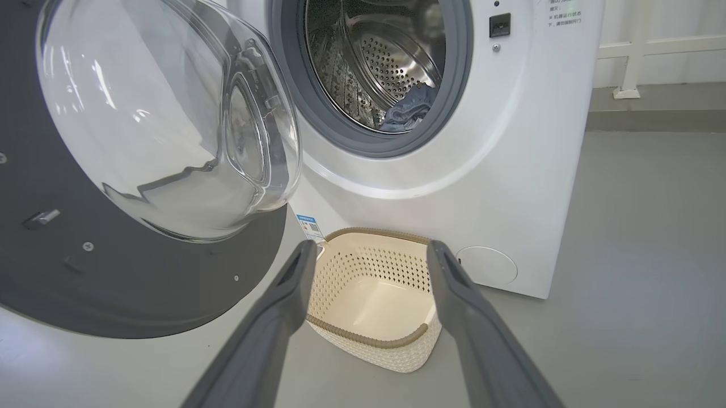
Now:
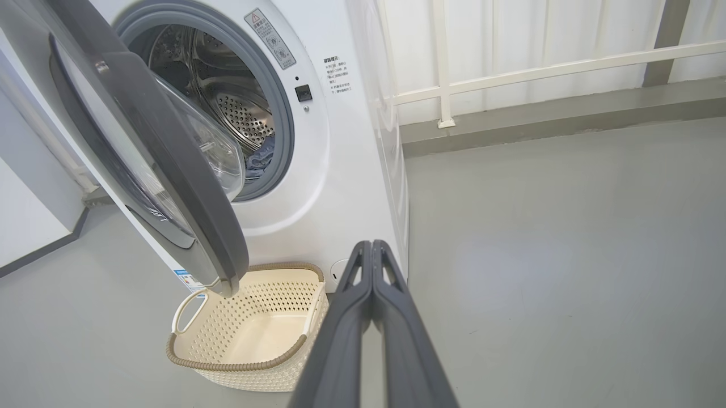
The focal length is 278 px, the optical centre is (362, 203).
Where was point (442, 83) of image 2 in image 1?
[635, 38]
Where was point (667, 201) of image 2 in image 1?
out of view
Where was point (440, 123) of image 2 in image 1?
[617, 93]
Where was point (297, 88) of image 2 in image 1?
[492, 18]
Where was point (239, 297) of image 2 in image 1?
[351, 256]
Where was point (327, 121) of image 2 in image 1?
[522, 67]
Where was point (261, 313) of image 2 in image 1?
[368, 276]
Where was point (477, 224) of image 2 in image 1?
[660, 238]
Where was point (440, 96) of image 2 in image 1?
[629, 56]
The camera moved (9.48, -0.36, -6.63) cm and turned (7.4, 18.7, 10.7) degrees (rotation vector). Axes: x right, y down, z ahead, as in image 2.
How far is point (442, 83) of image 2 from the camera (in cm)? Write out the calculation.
In image 1: (635, 38)
Lens distortion: too large to triangulate
Depth by eye ≈ 111.0 cm
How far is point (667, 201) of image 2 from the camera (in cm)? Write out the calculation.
In image 1: out of view, so can't triangulate
Depth by eye ≈ 66.4 cm
